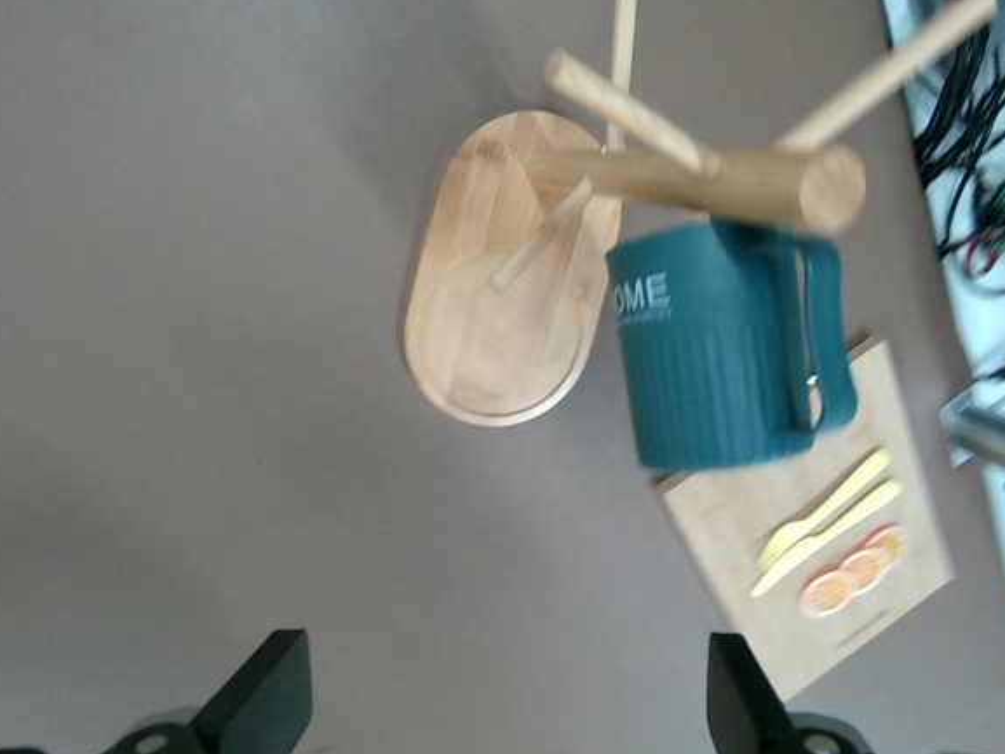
### Quick one: the teal mug narrower than 4 centimeters? Return a boolean.
False

### For horizontal centring in the photo, must the handle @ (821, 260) travel left or right?
left

### Keeping the camera still, which direction would the teal mug have to move to be centred left-to-right in the image? Answer left or right.
left

